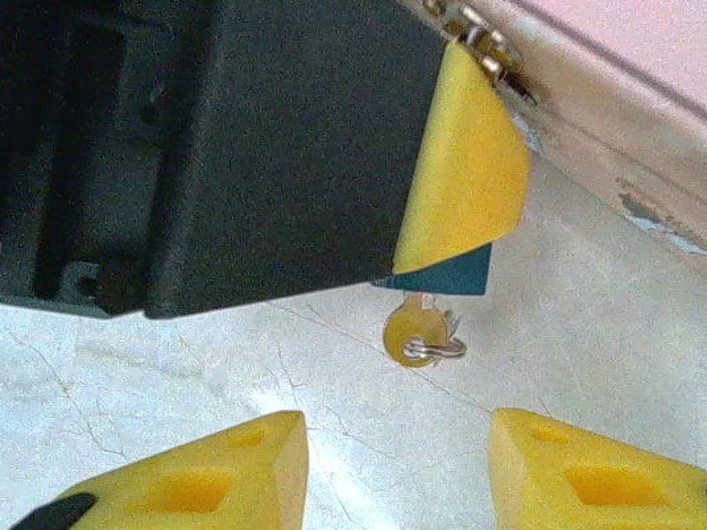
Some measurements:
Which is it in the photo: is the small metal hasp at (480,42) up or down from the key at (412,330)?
up
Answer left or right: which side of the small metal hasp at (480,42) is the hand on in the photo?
left
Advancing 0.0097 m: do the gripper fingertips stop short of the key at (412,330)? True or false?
true
